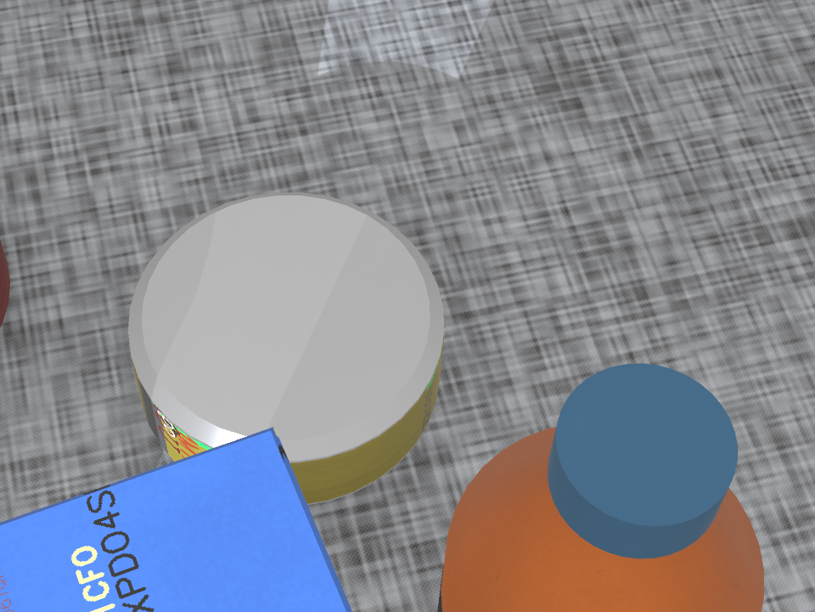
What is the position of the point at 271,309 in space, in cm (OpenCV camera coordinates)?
(-3.6, 0.1, 42.9)

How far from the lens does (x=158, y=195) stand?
491mm

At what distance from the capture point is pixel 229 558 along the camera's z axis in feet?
0.662

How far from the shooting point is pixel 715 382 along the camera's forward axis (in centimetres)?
46.2

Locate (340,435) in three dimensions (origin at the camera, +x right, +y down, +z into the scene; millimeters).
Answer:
(-17, 33, 411)

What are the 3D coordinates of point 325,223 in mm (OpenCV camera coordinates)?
(-23, -23, 445)

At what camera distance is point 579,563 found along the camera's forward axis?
0.275 m

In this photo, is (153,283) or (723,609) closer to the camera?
(723,609)

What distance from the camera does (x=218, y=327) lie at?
0.426 m

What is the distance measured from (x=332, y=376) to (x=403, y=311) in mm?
27

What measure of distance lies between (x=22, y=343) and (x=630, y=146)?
0.197 metres

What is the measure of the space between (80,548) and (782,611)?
0.883ft

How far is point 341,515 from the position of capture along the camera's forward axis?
0.436 metres

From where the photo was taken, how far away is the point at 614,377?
27.0 cm

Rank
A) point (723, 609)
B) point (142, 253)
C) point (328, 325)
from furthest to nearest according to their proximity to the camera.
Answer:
point (142, 253)
point (328, 325)
point (723, 609)

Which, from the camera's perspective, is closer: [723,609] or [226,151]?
[723,609]

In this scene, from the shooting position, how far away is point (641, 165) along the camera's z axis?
19.80 inches

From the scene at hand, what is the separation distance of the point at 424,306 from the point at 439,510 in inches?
2.21

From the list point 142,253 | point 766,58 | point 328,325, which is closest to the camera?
point 328,325

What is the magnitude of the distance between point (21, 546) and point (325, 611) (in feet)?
0.129

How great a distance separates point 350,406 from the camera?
41.4 cm

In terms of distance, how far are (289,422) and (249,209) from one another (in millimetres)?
68
